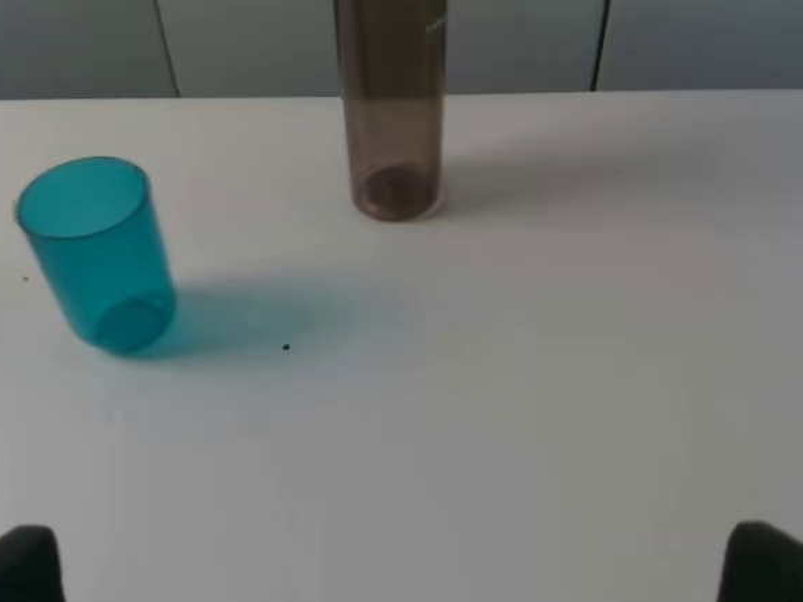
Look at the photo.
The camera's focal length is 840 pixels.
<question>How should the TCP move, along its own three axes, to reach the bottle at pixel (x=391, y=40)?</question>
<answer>Right 2.7 centimetres / up 4.1 centimetres / forward 41.3 centimetres</answer>
